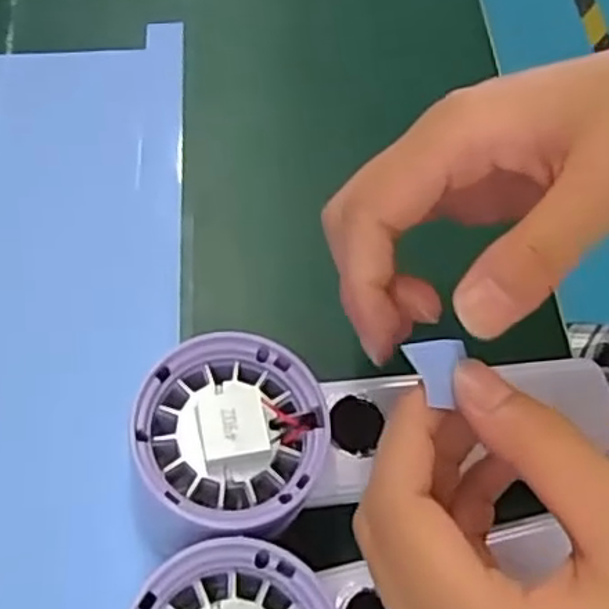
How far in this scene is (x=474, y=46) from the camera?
21.28 inches

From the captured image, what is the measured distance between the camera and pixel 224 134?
56.5 cm

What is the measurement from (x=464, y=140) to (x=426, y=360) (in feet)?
0.202

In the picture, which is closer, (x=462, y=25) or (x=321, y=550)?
(x=321, y=550)

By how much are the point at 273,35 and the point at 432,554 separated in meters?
0.446

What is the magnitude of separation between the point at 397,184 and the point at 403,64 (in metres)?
0.363

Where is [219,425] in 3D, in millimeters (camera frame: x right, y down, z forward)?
(-26, 37, 252)

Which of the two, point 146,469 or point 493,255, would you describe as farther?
point 146,469

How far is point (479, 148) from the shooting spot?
21.7 centimetres

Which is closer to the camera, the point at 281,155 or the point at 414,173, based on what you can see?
the point at 414,173

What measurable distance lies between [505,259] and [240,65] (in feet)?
1.301

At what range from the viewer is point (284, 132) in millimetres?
566

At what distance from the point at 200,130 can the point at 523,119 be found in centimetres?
38.2

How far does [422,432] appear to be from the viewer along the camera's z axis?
208 millimetres

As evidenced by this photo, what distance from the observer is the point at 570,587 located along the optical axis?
0.189m

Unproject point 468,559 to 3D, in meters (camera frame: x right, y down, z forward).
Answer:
(0.038, 0.058, 0.190)

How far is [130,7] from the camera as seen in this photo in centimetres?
54.0

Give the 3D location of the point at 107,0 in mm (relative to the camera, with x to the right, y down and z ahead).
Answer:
(-139, -215, 535)

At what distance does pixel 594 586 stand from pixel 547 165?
4.25 inches

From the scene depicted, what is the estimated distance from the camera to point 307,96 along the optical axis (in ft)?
1.850

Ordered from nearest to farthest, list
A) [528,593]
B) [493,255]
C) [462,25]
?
[528,593]
[493,255]
[462,25]

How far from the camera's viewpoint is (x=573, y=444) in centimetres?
20.2

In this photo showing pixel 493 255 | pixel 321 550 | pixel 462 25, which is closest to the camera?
pixel 493 255
